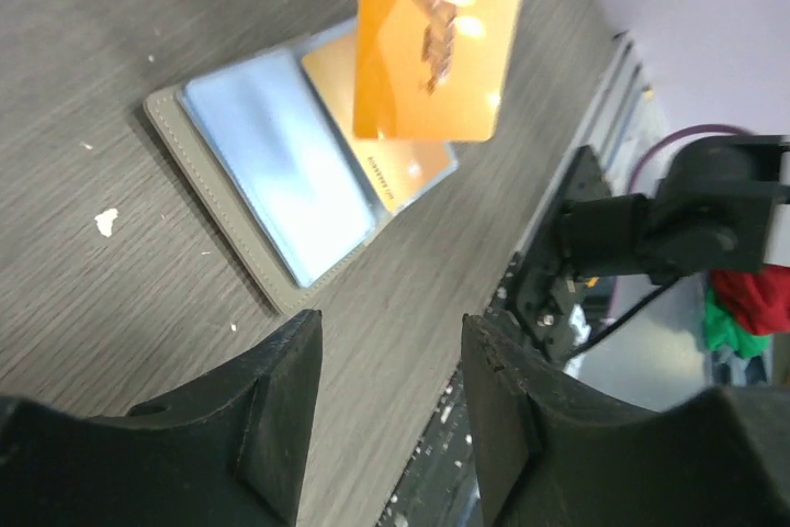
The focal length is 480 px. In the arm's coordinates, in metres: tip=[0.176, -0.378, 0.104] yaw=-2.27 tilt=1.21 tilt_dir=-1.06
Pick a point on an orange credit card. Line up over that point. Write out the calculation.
Orange credit card: pixel (431, 43)
Going straight down, the gripper lands at: (261, 334)
Error right in the image ≈ 0.001 m
Error up in the image ≈ 0.090 m
Image right, in the arm's axes = (cos(yaw), sin(yaw)) = (cos(-2.27), sin(-2.27)) = (-0.644, -0.765)
Image up, in the arm's axes = (-sin(yaw), cos(yaw)) = (0.765, -0.644)
Move = error right × image right + error up × image up = 0.001 × (-0.644, -0.765) + 0.090 × (0.765, -0.644) = (0.068, -0.059) m
New position = tip + move = (0.176, -0.378) + (0.068, -0.059) = (0.244, -0.437) m
Distance to move = √(0.068² + (-0.059)²) = 0.090 m
Already lined up (within 0.02 m)? 0.090 ≥ 0.02, so no
